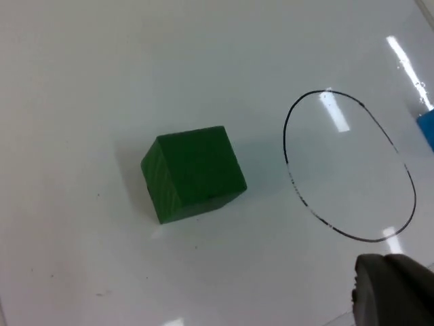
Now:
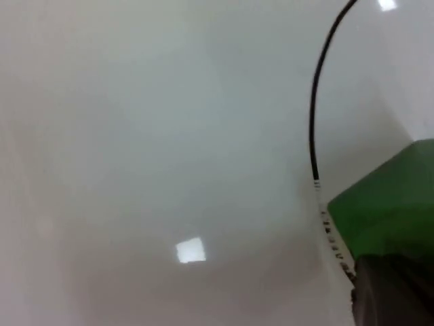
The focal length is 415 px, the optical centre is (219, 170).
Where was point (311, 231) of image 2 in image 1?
[290, 188]
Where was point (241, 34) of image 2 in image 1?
[257, 113]
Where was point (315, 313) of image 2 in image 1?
[294, 220]
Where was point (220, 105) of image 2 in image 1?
[251, 138]
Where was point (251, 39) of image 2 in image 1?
[261, 115]
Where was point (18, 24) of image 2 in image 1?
[182, 106]
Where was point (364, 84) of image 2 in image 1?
[307, 135]
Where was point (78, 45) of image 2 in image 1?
[201, 114]
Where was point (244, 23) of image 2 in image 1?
[258, 109]
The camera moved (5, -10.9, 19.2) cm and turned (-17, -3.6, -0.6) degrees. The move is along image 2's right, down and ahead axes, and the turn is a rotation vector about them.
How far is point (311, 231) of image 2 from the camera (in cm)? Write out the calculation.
Match in image 1: (290, 188)
Lens distortion: small
With the camera's turn undone = (290, 188) rotated by (17, 3.6, 0.6) degrees = (321, 63)
Disparity in y = 63 - 231 = -168 px
Pixels from centre = 63 - 170 = -107 px
Depth = (focal length × move down - pixels from centre × move ahead) / disparity = (415 × (-10.9) - (-107) × 19.2) / (-168) = (-4523.5 - (-2054.4)) / (-168) = -2469.1 / (-168) = 14.7 cm
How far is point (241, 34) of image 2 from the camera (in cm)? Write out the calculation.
Match in image 1: (257, 113)
Lens distortion: small
With the camera's turn undone = (257, 113) rotated by (17, 3.6, 0.6) degrees = (290, -22)
Disparity in y = -22 - 34 = -56 px
Pixels from centre = -22 - 170 = -192 px
Depth = (focal length × move down - pixels from centre × move ahead) / disparity = (415 × (-10.9) - (-192) × 19.2) / (-56) = (-4523.5 - (-3686.4)) / (-56) = -837.1 / (-56) = 14.9 cm
